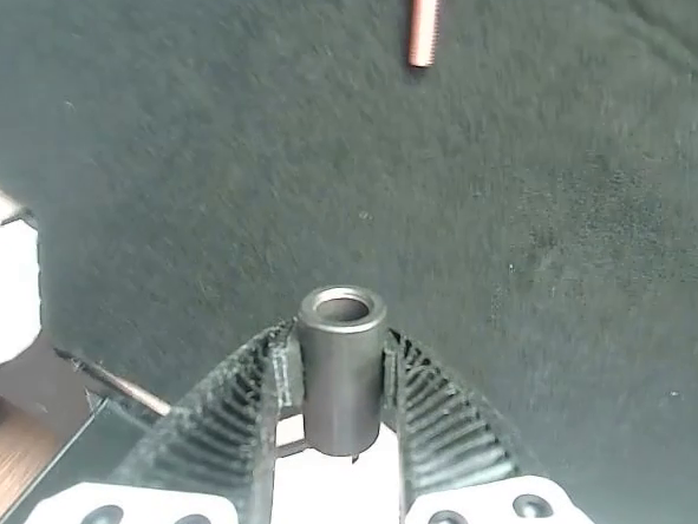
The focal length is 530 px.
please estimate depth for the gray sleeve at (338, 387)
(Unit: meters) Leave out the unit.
0.124

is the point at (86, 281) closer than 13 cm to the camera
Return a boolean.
False

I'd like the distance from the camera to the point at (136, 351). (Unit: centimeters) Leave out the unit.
25.5

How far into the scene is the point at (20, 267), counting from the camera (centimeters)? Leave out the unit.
24.5

